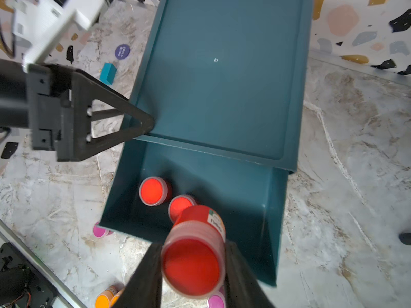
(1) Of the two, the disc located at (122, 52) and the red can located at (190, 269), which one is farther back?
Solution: the disc
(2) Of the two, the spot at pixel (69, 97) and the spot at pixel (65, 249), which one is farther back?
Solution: the spot at pixel (65, 249)
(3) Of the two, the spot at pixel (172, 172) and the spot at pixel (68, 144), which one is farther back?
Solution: the spot at pixel (172, 172)
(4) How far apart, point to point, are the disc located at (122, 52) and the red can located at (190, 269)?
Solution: Close to 59.1 cm.
